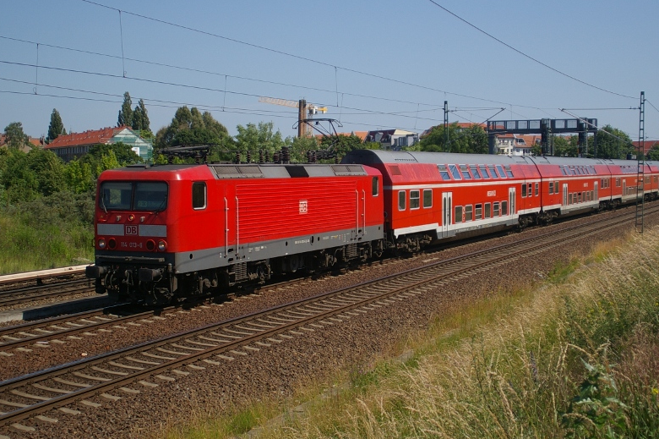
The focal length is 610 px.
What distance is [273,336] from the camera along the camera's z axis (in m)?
12.0

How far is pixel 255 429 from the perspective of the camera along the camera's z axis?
7.51 m

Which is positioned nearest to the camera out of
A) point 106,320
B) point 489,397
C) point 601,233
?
point 489,397

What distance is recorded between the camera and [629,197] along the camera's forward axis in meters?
46.1

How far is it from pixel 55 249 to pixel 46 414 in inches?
594

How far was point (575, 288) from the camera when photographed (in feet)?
33.5

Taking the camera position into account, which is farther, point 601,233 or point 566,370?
point 601,233

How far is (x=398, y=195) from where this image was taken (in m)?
21.1

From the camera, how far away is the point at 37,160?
5096cm

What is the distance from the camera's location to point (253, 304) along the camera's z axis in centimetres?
1476

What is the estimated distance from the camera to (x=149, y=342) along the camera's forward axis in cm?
1116

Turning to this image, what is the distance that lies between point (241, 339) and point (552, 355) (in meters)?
6.31

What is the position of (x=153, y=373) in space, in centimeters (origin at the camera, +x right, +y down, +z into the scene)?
(-276, 241, 980)

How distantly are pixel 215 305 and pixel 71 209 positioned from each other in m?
17.1

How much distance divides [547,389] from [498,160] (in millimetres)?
23816

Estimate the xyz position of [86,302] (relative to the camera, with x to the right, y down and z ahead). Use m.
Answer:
(-5.95, 2.02, 15.27)

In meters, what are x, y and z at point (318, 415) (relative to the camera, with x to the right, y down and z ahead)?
(-0.12, 2.27, 7.23)

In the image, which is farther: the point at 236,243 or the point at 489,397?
the point at 236,243

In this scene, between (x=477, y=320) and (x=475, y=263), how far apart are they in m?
8.84

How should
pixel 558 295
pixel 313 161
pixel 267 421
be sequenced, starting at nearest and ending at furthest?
pixel 267 421, pixel 558 295, pixel 313 161

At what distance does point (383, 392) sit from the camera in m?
7.43

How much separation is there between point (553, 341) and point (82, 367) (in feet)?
23.7

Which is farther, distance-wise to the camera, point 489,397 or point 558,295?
point 558,295
